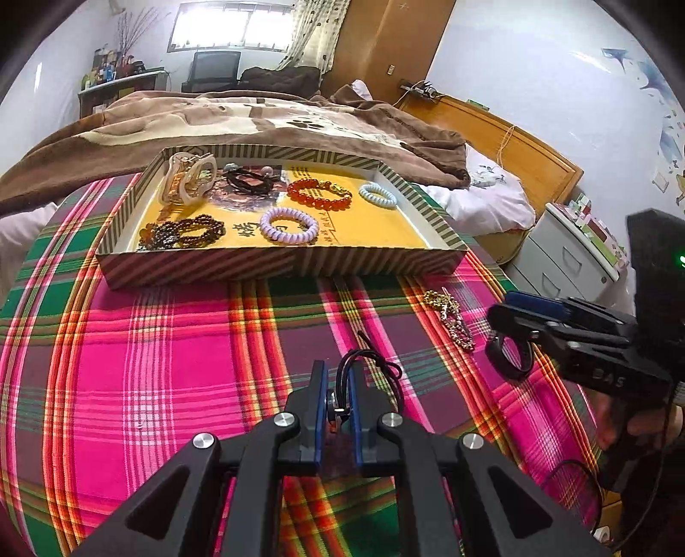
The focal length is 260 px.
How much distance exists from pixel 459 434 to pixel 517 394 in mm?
82

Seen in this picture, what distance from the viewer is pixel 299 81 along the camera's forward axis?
162.9 centimetres

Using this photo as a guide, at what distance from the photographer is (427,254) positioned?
0.225m

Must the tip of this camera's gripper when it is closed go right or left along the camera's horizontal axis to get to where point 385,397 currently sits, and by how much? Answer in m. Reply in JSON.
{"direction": "right", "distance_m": 0.017}

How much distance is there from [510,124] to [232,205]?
1637 millimetres

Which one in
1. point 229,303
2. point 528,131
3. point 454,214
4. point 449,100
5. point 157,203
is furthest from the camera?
point 449,100

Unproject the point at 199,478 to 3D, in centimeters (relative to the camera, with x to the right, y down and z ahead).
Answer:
(-3.7, 4.7, 5.0)

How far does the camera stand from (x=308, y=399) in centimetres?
9.3

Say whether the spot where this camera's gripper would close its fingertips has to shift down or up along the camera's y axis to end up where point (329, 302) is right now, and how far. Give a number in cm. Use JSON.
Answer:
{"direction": "up", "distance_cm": 3.3}

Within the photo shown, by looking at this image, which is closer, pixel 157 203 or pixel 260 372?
pixel 260 372

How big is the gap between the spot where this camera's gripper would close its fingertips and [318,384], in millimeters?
30

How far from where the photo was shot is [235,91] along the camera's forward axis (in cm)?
111.2

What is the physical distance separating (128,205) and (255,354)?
0.606 feet

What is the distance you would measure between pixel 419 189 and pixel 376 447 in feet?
1.509

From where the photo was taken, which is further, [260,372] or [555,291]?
[555,291]

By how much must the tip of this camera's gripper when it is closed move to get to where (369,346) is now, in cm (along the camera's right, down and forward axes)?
(2.1, -0.3, 4.7)

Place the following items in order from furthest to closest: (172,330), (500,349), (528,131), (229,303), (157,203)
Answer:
(528,131), (157,203), (500,349), (229,303), (172,330)

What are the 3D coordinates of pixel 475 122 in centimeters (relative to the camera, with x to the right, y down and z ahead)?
(85.9, -112.3, 121.6)

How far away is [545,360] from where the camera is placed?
22.0cm

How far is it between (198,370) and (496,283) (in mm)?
328

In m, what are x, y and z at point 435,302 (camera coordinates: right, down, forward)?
(0.084, 0.002, 0.222)

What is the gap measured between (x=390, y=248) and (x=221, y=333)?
13.9 centimetres

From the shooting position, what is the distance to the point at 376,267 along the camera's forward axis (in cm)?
21.7

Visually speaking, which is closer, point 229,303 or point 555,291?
point 229,303

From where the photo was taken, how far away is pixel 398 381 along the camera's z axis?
0.524 ft

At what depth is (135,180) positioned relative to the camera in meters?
0.244

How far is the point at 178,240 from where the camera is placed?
7.30 inches
